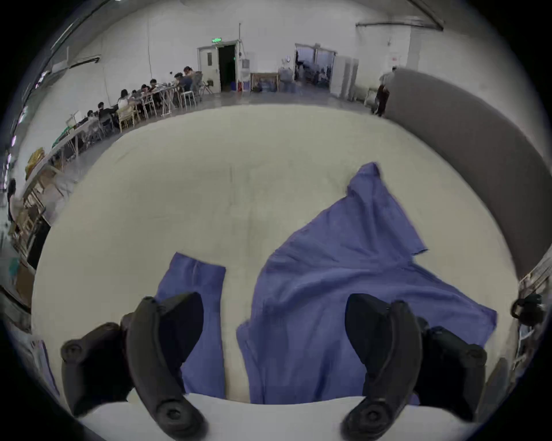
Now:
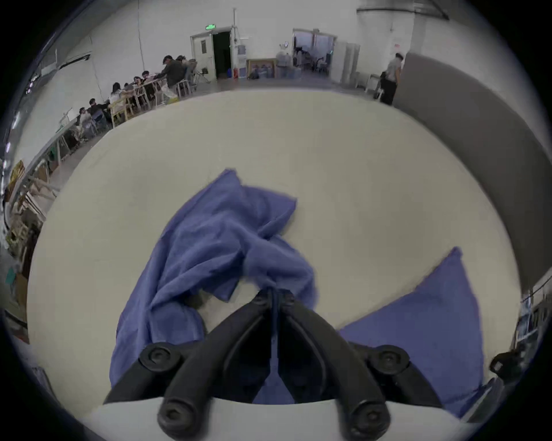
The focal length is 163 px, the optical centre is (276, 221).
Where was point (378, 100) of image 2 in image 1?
[376, 112]
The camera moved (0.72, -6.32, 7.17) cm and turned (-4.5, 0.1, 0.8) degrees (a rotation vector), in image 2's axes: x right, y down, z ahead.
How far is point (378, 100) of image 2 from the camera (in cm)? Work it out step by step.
In image 1: (376, 112)
Lens distortion: too large to triangulate
Estimated depth ≈ 317.5 cm
